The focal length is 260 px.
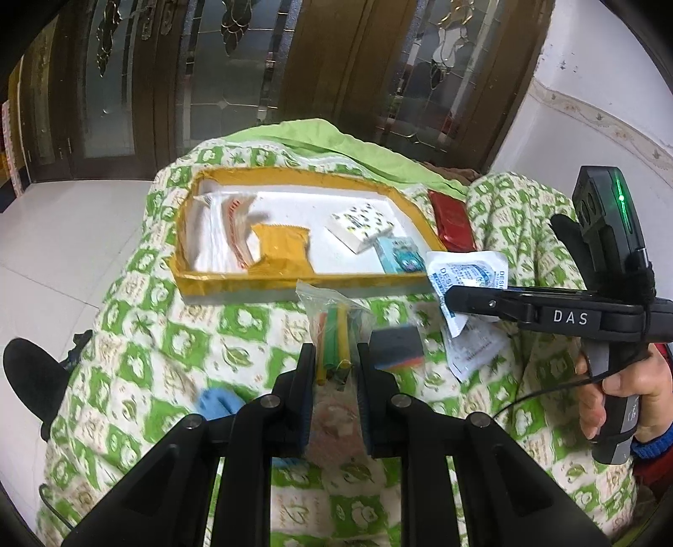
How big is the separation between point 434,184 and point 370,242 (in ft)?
0.864

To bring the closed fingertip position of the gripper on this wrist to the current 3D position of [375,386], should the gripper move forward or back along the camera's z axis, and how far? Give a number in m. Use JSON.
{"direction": "back", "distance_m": 0.044}

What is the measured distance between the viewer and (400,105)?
86.0 cm

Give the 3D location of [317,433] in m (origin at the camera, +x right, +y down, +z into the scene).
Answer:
(-0.013, 0.104, 0.157)

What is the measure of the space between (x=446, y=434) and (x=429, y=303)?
24.3 cm

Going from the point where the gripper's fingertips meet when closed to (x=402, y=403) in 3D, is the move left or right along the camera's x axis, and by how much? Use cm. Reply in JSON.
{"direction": "right", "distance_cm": 2.2}

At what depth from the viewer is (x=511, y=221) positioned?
354 millimetres

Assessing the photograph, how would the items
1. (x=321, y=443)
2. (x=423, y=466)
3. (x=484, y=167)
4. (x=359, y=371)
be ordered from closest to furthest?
1. (x=423, y=466)
2. (x=359, y=371)
3. (x=321, y=443)
4. (x=484, y=167)

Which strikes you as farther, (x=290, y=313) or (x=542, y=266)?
(x=542, y=266)

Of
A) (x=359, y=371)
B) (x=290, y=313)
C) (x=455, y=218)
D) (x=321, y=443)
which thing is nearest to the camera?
(x=359, y=371)

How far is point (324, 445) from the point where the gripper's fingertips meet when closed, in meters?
0.081

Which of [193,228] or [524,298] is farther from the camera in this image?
[193,228]

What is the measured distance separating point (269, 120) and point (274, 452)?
45.79 inches

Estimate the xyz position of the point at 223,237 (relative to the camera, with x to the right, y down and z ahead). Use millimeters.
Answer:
(-104, -42, 221)

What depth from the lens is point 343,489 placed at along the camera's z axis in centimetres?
14.4

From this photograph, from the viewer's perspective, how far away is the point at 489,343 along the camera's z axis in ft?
0.801

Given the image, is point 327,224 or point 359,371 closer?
point 359,371

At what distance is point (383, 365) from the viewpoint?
0.206m

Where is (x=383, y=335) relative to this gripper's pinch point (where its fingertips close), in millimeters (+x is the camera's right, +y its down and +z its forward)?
(43, 12, 91)

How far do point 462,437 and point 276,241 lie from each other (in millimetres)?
228

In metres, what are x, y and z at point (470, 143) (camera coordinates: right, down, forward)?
(0.617, -0.638, 0.938)

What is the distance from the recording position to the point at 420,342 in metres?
0.234

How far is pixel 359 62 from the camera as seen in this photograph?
72.3 cm

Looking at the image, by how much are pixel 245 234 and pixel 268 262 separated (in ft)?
0.207

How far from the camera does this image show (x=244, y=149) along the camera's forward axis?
0.353 m

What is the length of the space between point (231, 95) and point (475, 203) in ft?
3.407

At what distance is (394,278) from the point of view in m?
0.248
